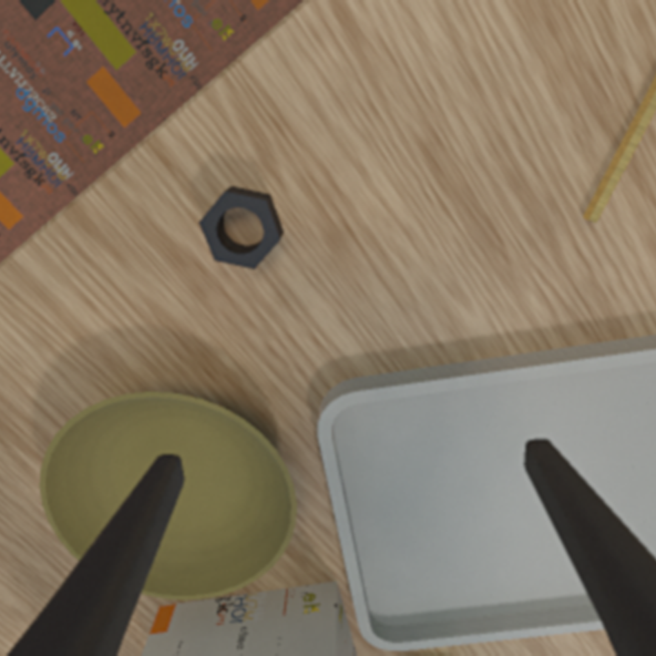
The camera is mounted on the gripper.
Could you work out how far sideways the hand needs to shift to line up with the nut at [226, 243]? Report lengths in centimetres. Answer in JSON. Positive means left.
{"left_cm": 5.4}
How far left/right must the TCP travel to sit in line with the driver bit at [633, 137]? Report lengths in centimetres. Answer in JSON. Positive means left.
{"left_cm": -12.5}
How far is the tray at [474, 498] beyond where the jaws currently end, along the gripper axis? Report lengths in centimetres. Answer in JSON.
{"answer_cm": 15.7}
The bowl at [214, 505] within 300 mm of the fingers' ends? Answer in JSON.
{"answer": true}
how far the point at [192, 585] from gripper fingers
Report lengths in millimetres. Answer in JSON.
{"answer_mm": 246}
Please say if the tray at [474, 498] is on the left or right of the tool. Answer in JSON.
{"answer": "right"}
